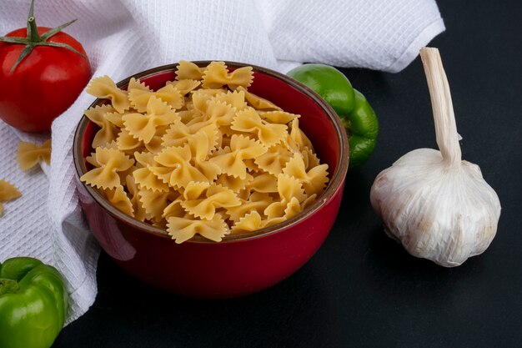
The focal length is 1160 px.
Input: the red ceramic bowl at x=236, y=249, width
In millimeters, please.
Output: 128 millimetres
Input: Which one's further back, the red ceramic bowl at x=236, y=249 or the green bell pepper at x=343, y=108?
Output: the green bell pepper
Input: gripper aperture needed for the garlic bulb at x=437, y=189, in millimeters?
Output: 65 millimetres
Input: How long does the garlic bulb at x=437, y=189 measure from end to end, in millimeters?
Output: 120 millimetres
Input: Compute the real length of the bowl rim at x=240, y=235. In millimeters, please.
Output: 138 millimetres
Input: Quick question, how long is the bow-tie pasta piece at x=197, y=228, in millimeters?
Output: 30 millimetres
